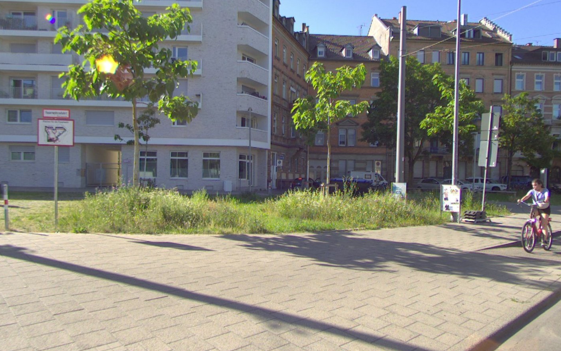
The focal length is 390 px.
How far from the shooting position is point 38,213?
11.1m

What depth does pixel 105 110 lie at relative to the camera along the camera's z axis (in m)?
33.0

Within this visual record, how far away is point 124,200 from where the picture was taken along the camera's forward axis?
9.18 meters

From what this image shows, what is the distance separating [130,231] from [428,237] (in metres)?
6.97

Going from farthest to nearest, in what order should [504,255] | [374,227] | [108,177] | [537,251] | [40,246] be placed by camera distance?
1. [108,177]
2. [374,227]
3. [537,251]
4. [504,255]
5. [40,246]

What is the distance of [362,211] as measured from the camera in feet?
40.7

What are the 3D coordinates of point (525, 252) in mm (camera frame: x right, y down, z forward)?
(5151, 1554, 8662)

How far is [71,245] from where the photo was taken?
6.62 meters

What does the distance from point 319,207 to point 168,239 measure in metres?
5.71

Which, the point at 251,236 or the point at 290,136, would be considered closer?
the point at 251,236

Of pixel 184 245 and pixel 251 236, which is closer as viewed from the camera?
pixel 184 245

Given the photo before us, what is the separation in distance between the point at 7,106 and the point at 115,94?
2821cm

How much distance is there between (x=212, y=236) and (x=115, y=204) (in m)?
2.69

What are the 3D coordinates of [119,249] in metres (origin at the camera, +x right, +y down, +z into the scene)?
(-2.75, 1.21, 6.57)

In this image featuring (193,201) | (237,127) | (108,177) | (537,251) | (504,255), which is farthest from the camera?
(108,177)

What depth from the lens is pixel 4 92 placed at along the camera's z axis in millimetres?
32400

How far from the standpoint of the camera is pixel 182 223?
31.3ft

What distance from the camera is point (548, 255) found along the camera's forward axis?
8362mm

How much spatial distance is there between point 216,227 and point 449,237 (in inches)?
227

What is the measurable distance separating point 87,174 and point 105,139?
4118 mm

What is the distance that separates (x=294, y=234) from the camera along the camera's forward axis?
29.5 ft

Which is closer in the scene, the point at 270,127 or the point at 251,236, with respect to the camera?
the point at 251,236

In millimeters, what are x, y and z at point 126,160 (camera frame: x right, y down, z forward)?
(-13236, -1198, 33146)
